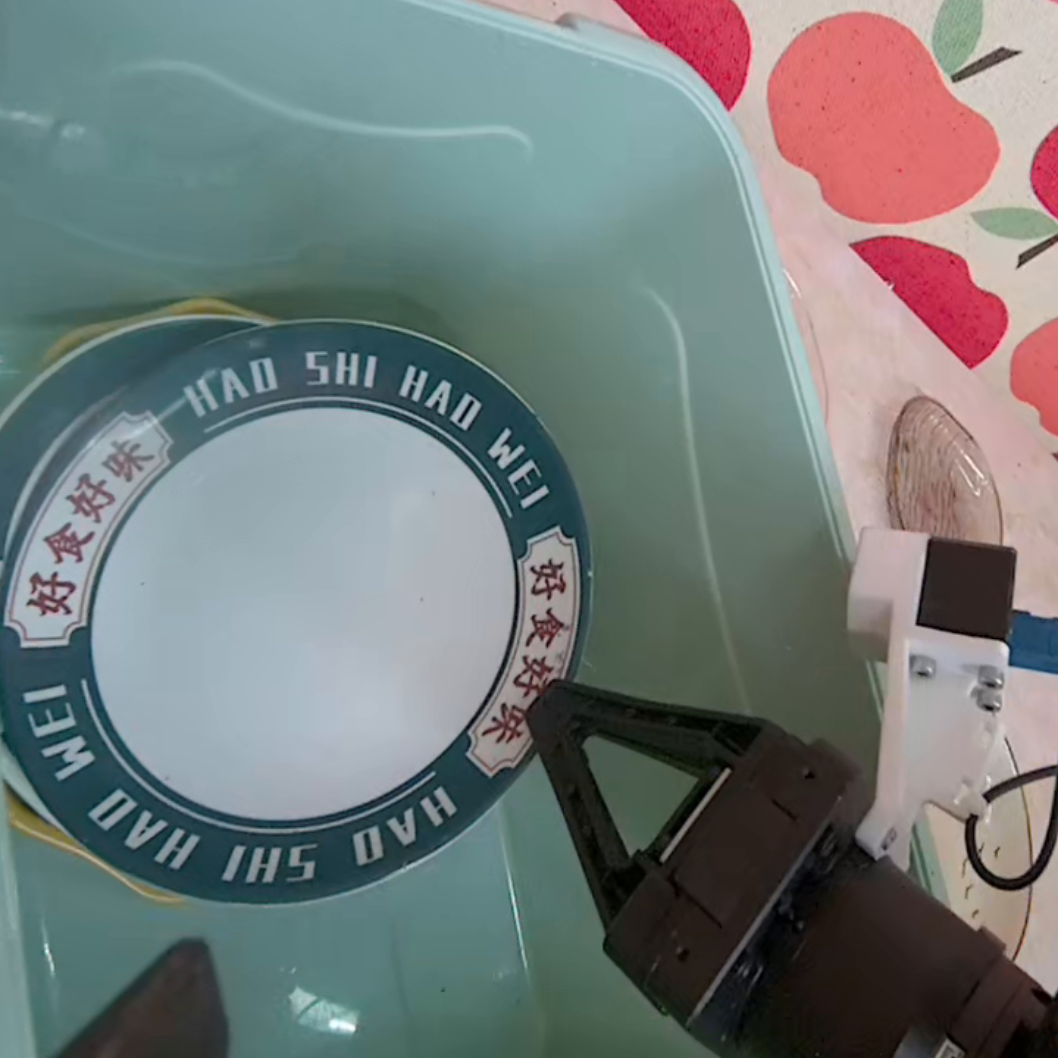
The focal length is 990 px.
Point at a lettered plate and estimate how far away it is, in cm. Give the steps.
Pixel: (300, 609)
Edges: (270, 326), (308, 900)
Size in the image = √((308 − 270)² + (900 − 326)²) = 575 px
Physical size ≈ 14.4 cm
Distance from the camera = focal length × physical size ÷ size in the image = 990 × 14.4 ÷ 575 = 24.8 cm
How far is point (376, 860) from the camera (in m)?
0.277
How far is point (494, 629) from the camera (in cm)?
29.9
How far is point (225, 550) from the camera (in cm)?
24.8
